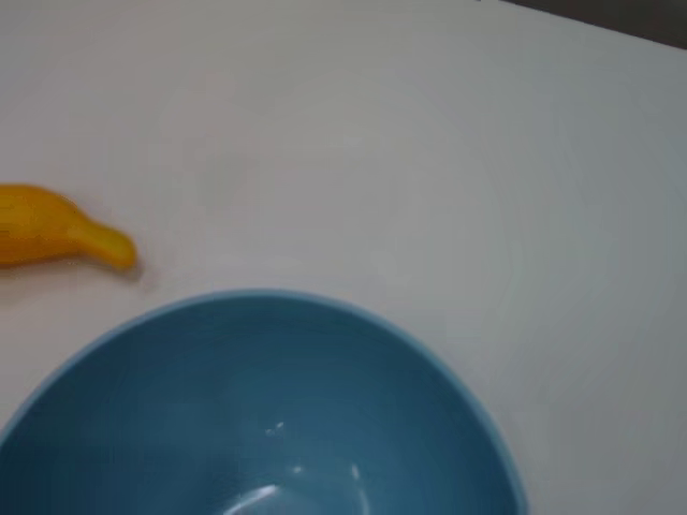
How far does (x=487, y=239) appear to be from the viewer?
32.7 centimetres

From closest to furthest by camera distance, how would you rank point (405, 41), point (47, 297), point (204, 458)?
point (204, 458) < point (47, 297) < point (405, 41)

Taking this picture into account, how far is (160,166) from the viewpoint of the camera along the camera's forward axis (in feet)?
1.176

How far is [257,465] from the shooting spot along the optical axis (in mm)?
250

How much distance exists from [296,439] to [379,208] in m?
0.135

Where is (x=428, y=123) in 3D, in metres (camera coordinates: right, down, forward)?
(0.045, -0.079, 0.380)

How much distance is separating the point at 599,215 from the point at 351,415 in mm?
178

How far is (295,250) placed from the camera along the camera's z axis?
1.058 ft

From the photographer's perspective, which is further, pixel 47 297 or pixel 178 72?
pixel 178 72

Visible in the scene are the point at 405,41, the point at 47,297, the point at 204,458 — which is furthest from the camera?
the point at 405,41

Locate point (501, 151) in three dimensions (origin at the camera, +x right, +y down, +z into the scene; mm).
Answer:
(85, -60, 365)

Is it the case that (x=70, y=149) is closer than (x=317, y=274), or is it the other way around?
(x=317, y=274)

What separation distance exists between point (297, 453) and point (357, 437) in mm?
25

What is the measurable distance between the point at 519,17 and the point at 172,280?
0.295m

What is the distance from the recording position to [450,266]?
1.039 ft

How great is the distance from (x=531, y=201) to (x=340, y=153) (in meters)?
0.107

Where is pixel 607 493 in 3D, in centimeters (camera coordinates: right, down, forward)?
(9.8, 9.0, 25.2)

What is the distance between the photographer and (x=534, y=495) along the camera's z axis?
0.251 m

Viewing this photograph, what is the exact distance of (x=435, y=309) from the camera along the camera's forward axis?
11.88 inches

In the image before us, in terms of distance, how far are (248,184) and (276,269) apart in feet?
0.198

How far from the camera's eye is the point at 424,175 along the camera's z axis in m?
0.354

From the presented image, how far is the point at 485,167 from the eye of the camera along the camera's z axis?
0.357m
